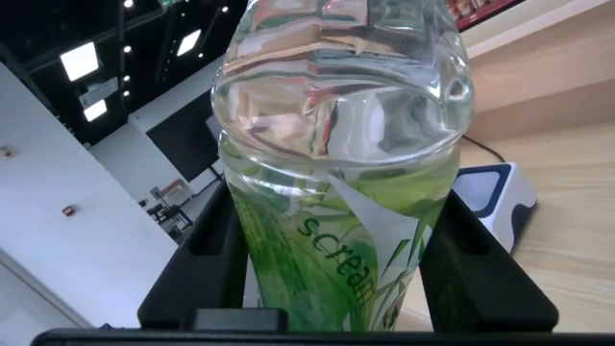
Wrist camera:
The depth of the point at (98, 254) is 3.06 meters.
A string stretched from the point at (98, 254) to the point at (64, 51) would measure 2.15 meters.
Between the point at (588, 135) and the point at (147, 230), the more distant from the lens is the point at (147, 230).
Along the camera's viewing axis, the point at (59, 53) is 3.28 meters out.
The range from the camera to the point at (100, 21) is 3.39 meters.
